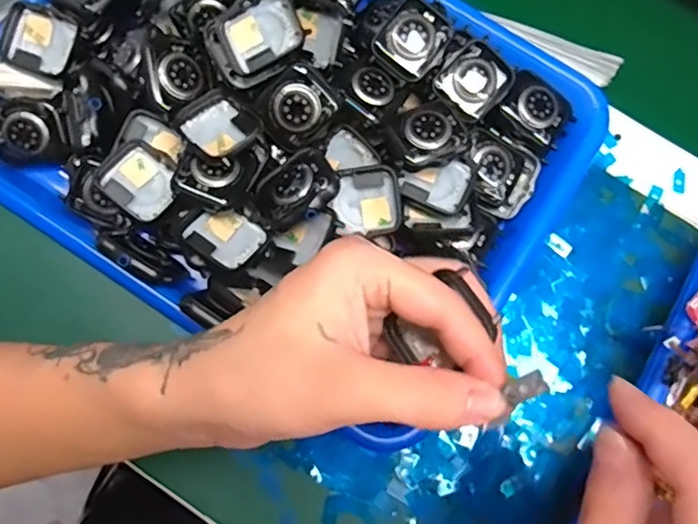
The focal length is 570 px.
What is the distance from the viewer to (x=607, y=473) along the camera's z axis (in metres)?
0.19

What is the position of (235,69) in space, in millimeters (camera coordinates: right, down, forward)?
(-61, -104, 308)

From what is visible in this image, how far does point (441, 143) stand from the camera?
0.31 m

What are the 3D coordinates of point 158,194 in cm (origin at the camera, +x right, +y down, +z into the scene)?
(-10.6, -3.7, 31.8)

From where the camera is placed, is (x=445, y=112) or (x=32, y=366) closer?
(x=32, y=366)

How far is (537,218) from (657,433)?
166 mm

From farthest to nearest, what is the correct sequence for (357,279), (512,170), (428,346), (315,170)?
(512,170), (315,170), (428,346), (357,279)

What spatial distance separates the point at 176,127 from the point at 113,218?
0.07 meters

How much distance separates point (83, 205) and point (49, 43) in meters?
0.10

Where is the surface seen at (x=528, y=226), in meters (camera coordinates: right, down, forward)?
(0.102, -0.020, 0.326)

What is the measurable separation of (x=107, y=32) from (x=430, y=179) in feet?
0.69

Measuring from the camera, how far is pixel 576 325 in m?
0.34

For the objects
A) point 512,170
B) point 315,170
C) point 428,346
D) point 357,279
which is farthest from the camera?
point 512,170

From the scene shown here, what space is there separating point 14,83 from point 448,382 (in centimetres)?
30.3

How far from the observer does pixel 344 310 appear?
0.21m

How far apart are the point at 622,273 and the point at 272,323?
24.0cm

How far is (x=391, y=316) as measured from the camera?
24.9cm

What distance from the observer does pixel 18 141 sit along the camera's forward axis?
1.079ft

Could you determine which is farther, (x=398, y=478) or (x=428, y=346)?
(x=398, y=478)

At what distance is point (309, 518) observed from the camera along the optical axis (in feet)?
1.03

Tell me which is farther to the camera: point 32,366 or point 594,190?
point 594,190

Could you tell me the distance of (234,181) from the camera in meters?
0.30

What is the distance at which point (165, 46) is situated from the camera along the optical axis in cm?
31.0
